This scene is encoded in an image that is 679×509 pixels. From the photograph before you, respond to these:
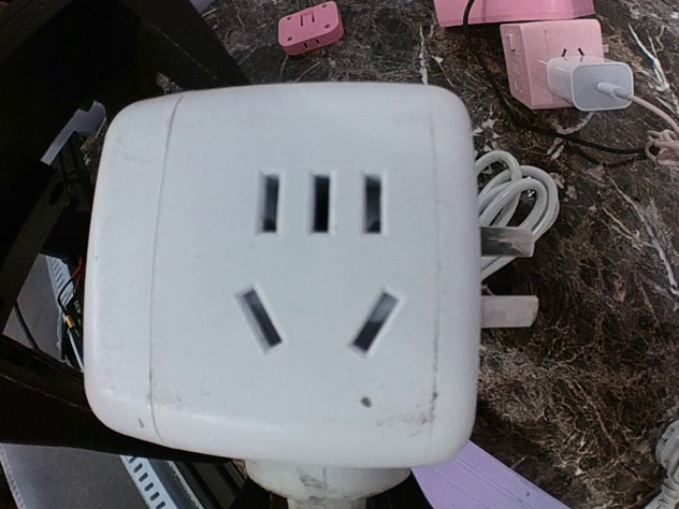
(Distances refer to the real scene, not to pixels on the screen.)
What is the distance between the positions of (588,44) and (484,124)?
0.103m

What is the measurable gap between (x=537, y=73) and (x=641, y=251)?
14.2cm

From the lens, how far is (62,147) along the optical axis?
0.459m

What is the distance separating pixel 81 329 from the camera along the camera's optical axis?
34.3 centimetres

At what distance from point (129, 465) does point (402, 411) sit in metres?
0.381

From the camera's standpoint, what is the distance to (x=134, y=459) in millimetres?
287

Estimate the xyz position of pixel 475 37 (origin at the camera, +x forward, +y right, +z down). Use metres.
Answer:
(0.276, 0.123, -0.195)

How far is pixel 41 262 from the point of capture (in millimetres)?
409

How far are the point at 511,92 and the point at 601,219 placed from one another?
118mm

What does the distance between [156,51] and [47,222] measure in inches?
2.48

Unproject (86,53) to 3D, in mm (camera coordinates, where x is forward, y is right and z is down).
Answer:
(66, -62, -50)

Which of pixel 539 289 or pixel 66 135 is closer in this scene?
pixel 539 289

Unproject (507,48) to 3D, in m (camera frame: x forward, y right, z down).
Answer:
(0.226, 0.126, -0.153)

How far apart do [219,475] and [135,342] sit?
285 mm

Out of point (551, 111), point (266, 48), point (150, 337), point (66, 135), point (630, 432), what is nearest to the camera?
point (150, 337)

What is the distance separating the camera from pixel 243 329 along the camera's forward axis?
0.138 feet

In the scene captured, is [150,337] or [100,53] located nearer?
[150,337]

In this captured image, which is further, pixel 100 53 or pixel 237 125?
pixel 100 53

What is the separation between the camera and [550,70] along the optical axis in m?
0.184

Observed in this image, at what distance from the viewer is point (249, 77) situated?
0.348 metres

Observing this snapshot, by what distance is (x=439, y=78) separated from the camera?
277mm

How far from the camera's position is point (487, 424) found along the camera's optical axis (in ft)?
0.691

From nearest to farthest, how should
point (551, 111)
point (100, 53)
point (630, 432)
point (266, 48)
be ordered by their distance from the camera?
point (100, 53), point (630, 432), point (551, 111), point (266, 48)
